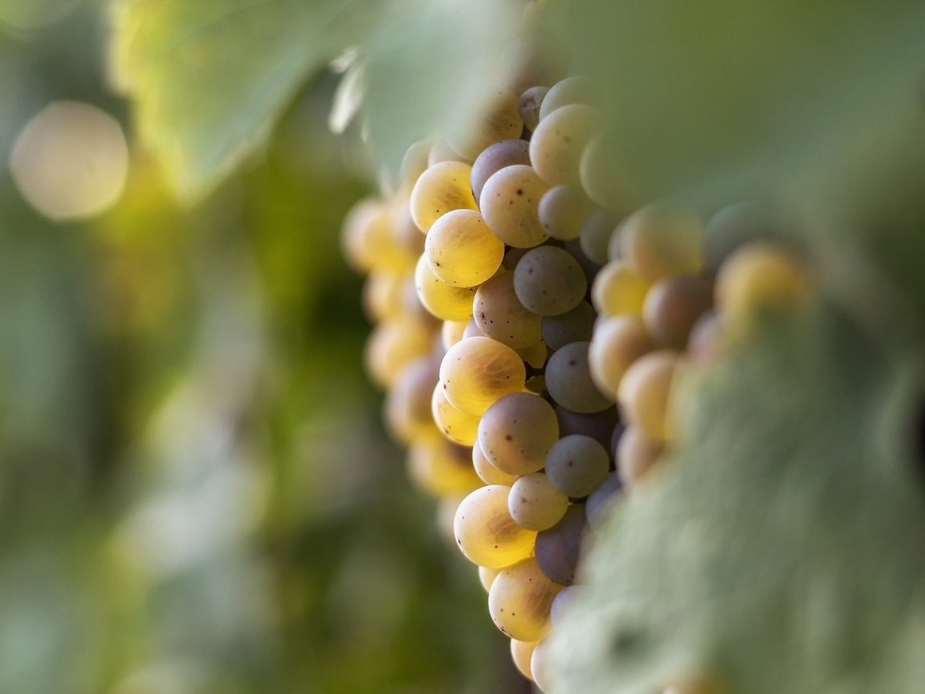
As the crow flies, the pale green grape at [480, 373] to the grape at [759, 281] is 0.048m.
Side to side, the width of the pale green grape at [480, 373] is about 0.014m.
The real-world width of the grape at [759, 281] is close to 0.014m.
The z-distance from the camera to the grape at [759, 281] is 0.227m.
